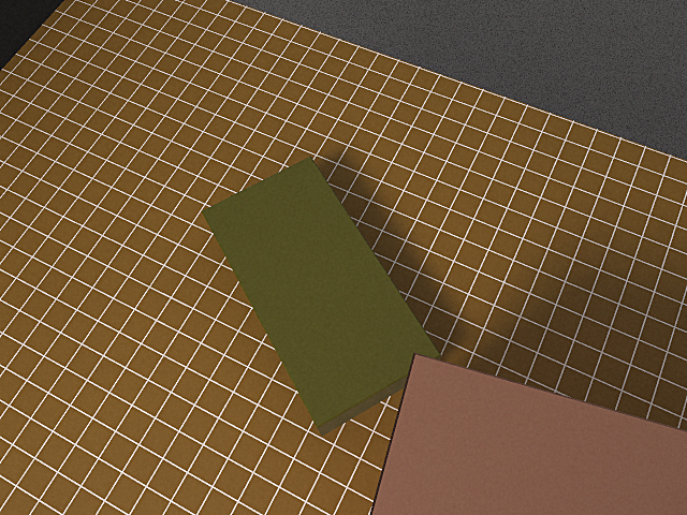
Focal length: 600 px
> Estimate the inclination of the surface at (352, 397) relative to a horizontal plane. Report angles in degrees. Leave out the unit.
1
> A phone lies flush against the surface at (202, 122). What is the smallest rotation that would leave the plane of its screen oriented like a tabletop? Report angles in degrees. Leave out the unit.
0
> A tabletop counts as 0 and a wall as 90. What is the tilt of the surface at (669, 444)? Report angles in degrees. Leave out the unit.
0
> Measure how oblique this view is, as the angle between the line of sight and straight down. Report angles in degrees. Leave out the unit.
24
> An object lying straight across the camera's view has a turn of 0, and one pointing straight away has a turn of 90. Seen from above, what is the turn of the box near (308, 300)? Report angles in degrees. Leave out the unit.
60
